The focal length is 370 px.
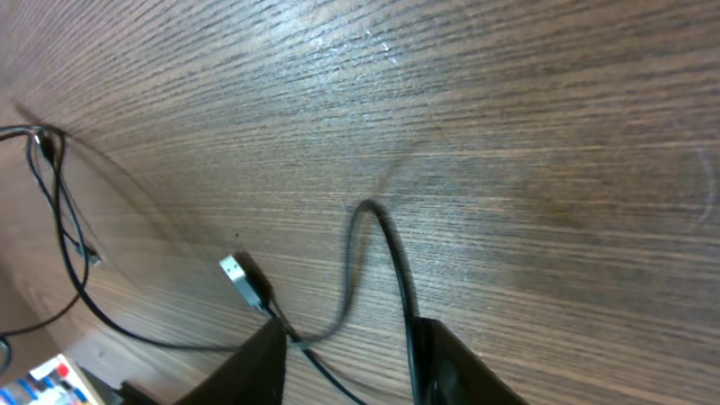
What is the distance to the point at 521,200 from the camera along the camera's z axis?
103mm

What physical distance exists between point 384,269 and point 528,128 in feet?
0.248

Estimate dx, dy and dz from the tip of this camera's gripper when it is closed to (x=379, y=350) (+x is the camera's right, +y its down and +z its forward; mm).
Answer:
(11, 34, 74)

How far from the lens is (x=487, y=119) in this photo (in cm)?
9.8

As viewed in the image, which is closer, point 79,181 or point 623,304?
point 623,304

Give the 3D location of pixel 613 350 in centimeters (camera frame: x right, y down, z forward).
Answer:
(7.6, 4.4, 10.7)

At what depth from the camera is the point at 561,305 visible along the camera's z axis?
11.0 cm

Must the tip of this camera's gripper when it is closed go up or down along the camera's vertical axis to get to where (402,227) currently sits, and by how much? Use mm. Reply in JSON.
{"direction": "up", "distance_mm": 26}

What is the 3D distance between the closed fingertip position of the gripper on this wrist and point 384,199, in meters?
0.050

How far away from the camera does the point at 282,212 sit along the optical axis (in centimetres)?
16.3

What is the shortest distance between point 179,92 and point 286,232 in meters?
0.080

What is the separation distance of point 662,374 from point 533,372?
0.036m

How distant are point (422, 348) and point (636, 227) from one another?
6.1 centimetres

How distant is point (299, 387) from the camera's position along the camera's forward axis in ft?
0.762

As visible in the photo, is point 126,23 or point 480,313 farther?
point 126,23

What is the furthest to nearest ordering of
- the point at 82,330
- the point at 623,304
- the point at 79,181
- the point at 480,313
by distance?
the point at 82,330, the point at 79,181, the point at 480,313, the point at 623,304

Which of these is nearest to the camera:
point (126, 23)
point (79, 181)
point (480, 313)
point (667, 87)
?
point (667, 87)

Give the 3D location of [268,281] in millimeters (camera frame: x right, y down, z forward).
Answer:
(-47, 43, 195)

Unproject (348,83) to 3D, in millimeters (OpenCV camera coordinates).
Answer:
(-3, -38, 117)

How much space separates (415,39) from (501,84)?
26mm

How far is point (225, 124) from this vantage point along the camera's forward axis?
158 mm

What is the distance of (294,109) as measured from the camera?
0.133 meters

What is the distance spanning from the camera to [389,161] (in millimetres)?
121

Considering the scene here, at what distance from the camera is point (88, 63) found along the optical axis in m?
0.198

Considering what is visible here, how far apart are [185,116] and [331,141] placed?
0.278ft

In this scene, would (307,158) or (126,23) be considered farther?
(126,23)

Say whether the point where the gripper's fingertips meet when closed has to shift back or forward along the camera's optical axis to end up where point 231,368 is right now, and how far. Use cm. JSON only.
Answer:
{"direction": "back", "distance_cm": 2.9}
